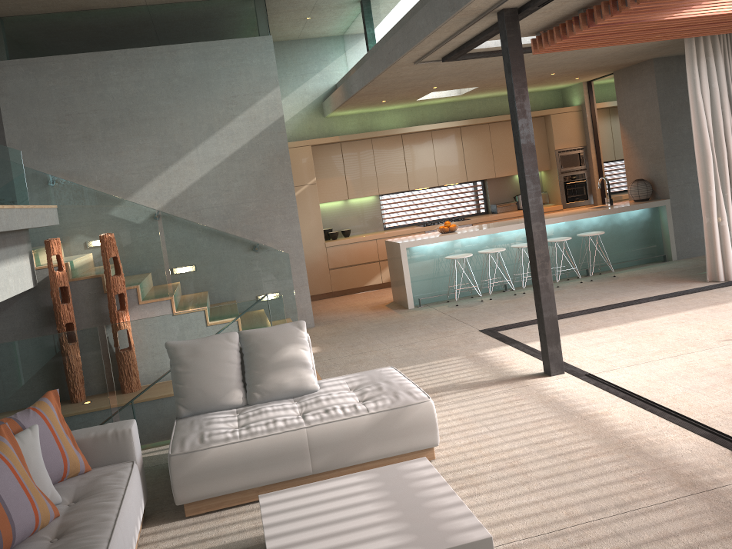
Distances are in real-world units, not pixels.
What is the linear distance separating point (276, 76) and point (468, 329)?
3976mm

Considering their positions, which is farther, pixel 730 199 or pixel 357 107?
pixel 357 107

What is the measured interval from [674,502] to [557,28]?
13.8 ft

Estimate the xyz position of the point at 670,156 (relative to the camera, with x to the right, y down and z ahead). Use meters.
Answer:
(4.42, -1.72, 9.82)

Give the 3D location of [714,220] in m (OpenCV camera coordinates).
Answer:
(4.11, -0.64, 8.03)

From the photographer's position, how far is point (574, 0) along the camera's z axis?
207 inches

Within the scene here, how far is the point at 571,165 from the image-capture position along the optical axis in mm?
11729

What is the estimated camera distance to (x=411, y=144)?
11.3 meters

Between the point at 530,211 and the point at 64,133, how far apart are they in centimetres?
571

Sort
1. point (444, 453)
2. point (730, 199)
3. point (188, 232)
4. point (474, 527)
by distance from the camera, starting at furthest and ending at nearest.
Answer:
point (730, 199)
point (188, 232)
point (444, 453)
point (474, 527)

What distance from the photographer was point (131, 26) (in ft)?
26.5

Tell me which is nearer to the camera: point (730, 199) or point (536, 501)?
point (536, 501)

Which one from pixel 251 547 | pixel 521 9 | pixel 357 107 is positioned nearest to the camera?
pixel 251 547

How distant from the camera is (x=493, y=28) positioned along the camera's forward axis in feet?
18.9

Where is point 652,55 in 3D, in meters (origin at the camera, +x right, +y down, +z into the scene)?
(4.00, -3.05, 9.31)

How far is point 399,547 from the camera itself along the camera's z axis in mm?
2888

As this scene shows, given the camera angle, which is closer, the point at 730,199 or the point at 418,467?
the point at 418,467

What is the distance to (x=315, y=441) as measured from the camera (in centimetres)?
406

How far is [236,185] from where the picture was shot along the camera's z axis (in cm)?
852

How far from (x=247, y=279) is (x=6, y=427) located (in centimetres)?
417

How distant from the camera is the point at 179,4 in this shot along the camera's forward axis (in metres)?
8.16

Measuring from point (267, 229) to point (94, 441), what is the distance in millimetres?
5054

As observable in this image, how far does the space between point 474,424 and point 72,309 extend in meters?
4.23
